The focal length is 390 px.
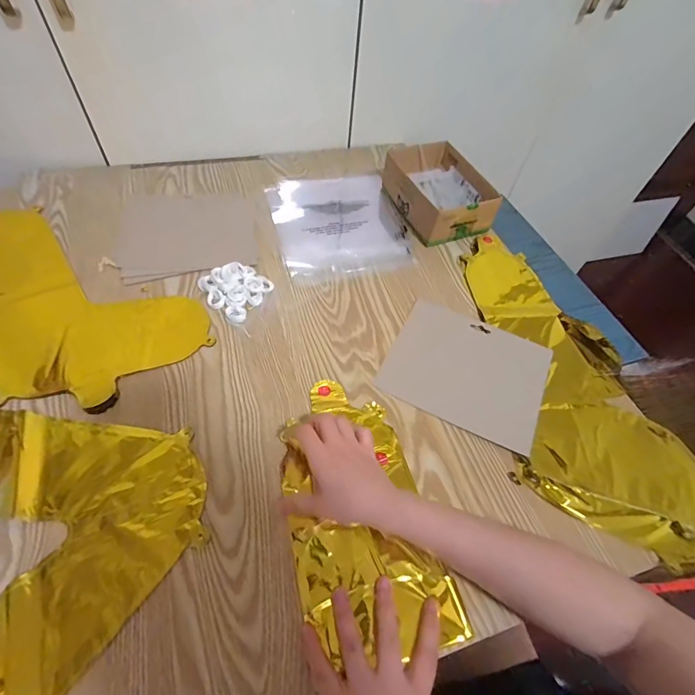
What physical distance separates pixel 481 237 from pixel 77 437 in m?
0.636

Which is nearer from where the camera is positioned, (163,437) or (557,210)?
(163,437)

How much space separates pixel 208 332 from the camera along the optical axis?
508 millimetres

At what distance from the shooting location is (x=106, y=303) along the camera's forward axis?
0.526 meters

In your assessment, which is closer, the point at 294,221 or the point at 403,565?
the point at 403,565

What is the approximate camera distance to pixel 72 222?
23.78 inches

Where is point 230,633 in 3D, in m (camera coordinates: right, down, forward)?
(-0.100, 0.243, 0.342)

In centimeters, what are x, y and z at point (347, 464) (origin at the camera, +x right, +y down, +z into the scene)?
(0.0, 11.2, 38.2)

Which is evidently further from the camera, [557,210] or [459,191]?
[557,210]

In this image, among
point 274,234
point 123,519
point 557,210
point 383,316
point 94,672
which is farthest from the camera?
point 557,210

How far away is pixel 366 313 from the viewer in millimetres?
554

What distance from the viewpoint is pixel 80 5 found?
1.720 feet

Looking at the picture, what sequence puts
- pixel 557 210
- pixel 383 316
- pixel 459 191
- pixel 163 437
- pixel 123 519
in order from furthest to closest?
1. pixel 557 210
2. pixel 459 191
3. pixel 383 316
4. pixel 163 437
5. pixel 123 519

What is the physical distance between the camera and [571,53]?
808 mm

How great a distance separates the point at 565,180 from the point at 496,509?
92.7 cm

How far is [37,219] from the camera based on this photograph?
60.2cm

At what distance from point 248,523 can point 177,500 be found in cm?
7.5

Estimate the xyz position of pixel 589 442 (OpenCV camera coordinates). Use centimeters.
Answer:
(28.0, 10.9, 46.6)

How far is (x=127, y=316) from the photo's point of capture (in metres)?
0.515

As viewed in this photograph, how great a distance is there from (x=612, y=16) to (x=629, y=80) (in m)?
0.133

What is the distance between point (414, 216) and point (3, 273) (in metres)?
0.618

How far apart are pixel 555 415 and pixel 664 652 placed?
0.764 ft

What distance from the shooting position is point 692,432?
0.821 metres
